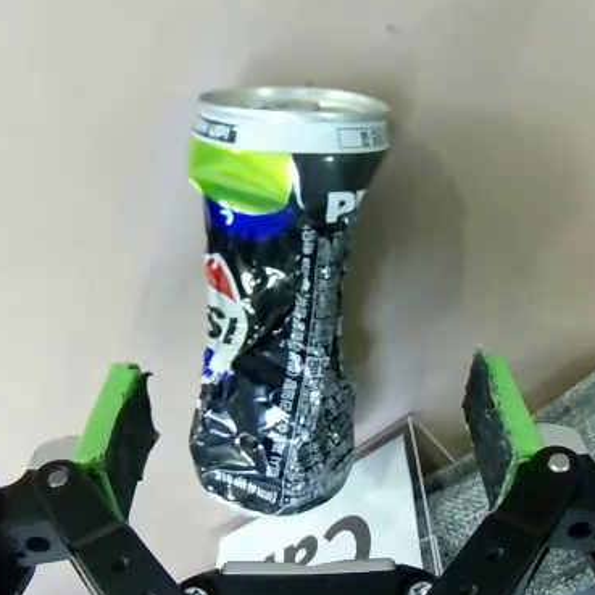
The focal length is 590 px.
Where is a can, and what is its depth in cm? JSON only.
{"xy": [282, 162], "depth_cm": 14.4}
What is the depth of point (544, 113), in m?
0.174
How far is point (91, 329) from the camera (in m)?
0.242
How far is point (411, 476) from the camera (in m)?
0.203
